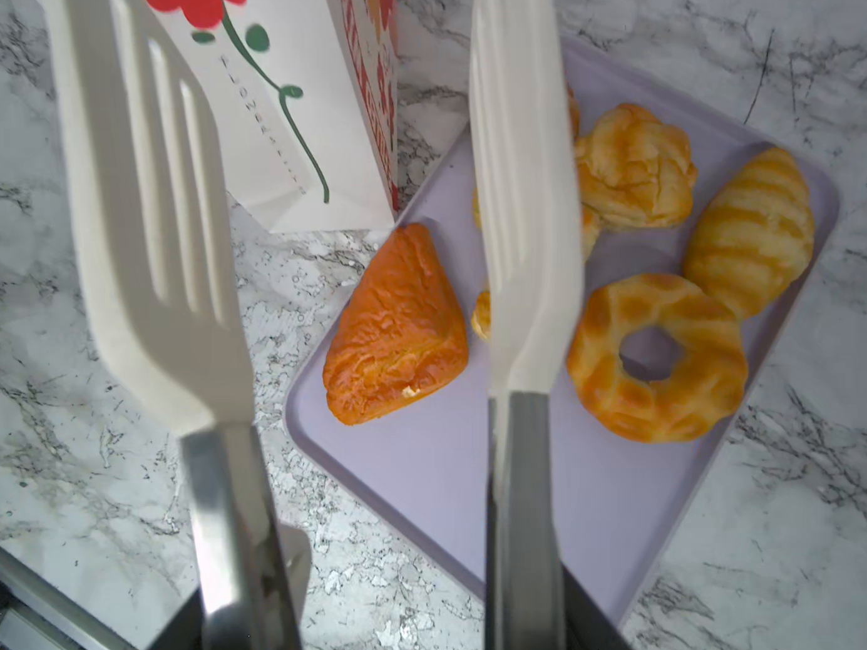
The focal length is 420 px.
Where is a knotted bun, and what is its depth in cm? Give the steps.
Location: (631, 164)
Edge pixels: (632, 104), (640, 227)
Apparent span = sqrt((640 - 632)^2 + (227 - 104)^2) = 123 px
True span: about 8.4 cm
Depth = focal length * true span / apparent span = 420 * 8.4 / 123 = 28.7 cm
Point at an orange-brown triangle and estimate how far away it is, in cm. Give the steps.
Location: (396, 330)
Edge pixels: (361, 277), (413, 402)
Apparent span = sqrt((413 - 361)^2 + (402 - 277)^2) = 135 px
True span: about 9.1 cm
Depth = focal length * true span / apparent span = 420 * 9.1 / 135 = 28.3 cm
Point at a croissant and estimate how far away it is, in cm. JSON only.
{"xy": [750, 230], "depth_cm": 27.3}
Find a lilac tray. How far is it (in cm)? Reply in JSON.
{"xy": [459, 499], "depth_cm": 30.2}
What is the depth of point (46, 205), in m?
0.385
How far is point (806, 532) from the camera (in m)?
0.280
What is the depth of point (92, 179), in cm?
6.0
